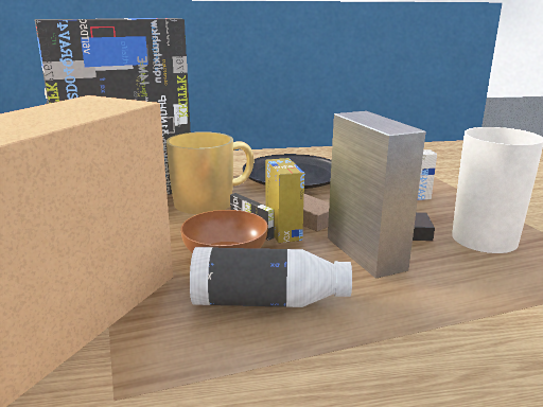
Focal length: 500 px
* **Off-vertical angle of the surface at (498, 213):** 2°
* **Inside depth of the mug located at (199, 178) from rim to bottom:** 8.3cm
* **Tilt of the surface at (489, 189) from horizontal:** 88°
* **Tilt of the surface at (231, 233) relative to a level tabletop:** 41°
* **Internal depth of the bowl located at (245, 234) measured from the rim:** 2.9cm
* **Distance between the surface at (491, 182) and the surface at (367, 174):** 13.7cm
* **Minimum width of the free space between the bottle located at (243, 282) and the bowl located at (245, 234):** 2.0cm
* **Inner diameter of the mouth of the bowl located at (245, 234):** 8.6cm
